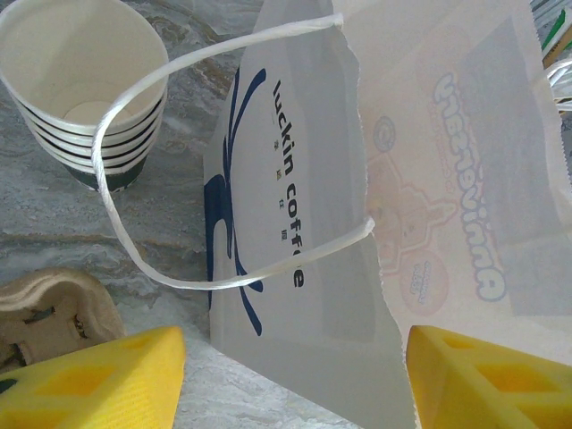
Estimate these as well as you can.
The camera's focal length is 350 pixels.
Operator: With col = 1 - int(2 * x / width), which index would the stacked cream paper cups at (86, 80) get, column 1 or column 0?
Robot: Column 1
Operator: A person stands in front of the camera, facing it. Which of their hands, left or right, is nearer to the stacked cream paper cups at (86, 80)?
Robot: Right
